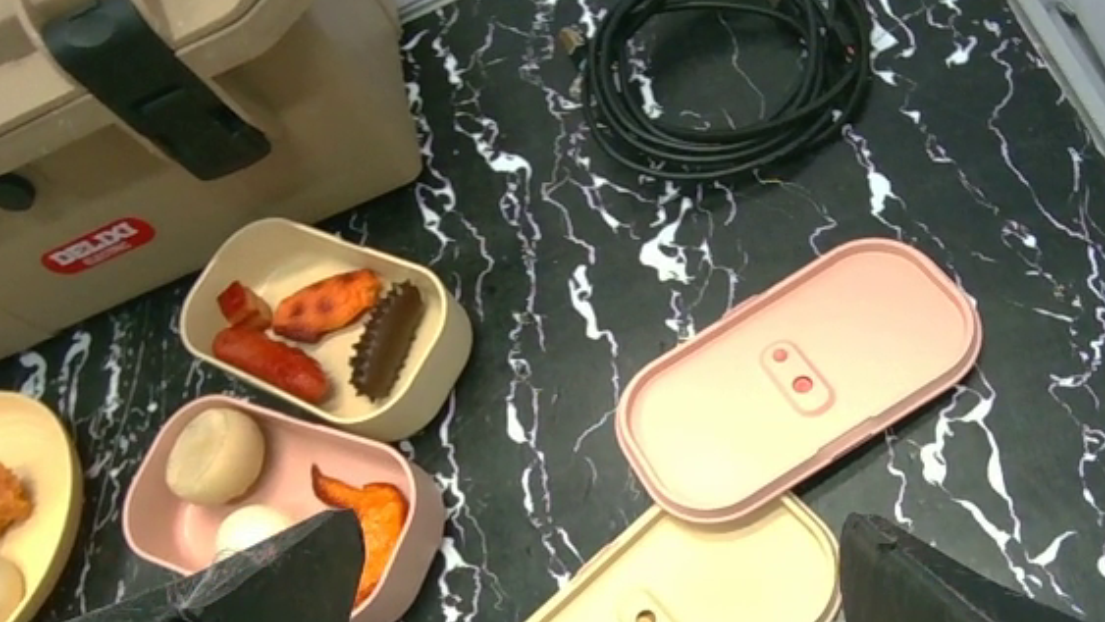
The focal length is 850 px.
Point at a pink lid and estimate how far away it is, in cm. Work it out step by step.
Position in the image: (852, 342)
Opposite edges: (638, 476), (949, 280)
Apparent size = √((949 − 638)² + (476 − 280)²) = 368 px
Real size ≈ 18.6 cm
Depth = focal length × real size / apparent size = 850 × 18.6 / 368 = 43.0 cm
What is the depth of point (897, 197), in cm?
46.7
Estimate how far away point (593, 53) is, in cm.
51.8
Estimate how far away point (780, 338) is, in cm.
44.7
